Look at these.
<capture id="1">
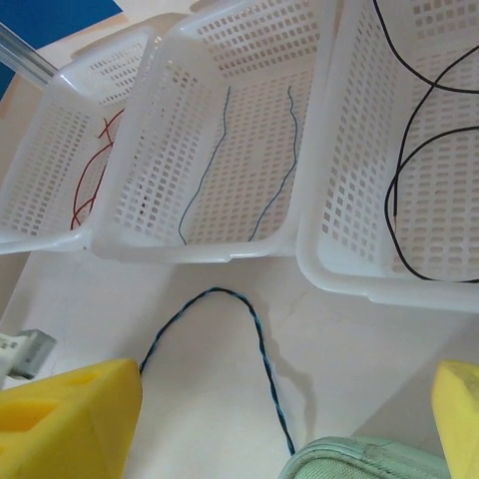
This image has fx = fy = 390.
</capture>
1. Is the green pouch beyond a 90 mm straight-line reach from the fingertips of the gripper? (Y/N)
Y.
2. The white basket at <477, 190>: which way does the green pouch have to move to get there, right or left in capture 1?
right
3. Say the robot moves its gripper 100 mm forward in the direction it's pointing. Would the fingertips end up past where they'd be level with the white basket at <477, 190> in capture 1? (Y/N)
N.
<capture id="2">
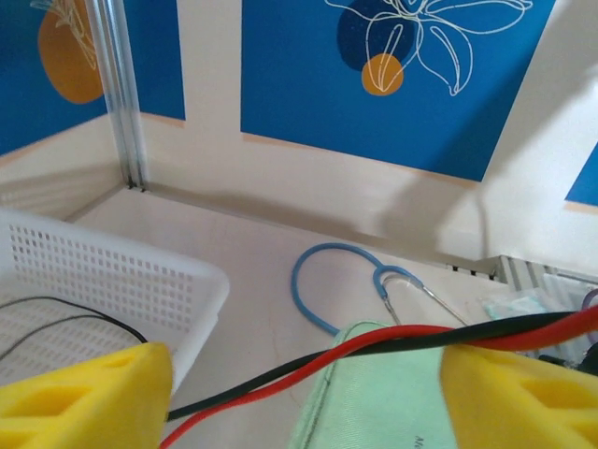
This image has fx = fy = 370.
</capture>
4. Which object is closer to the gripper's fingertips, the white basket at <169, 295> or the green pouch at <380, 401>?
green pouch
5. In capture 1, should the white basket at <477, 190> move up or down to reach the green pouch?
down
